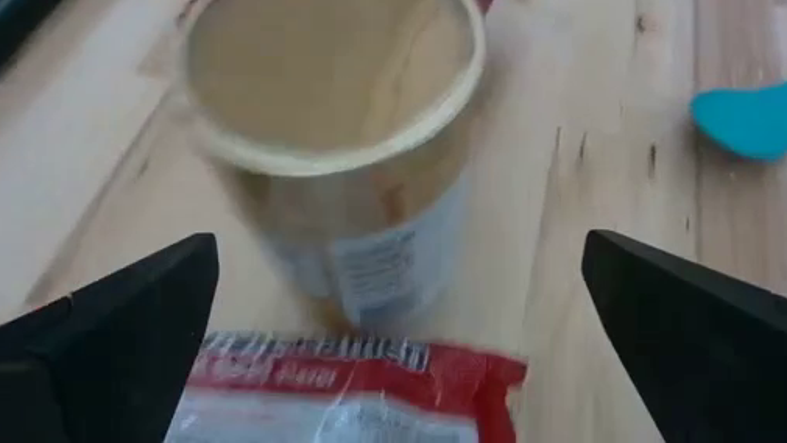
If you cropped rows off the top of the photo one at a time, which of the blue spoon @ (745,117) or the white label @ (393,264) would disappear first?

The blue spoon.

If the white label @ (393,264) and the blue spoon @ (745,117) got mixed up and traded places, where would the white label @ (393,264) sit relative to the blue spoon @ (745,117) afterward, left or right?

Right.

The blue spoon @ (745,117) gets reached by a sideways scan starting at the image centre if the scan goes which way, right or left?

Right.

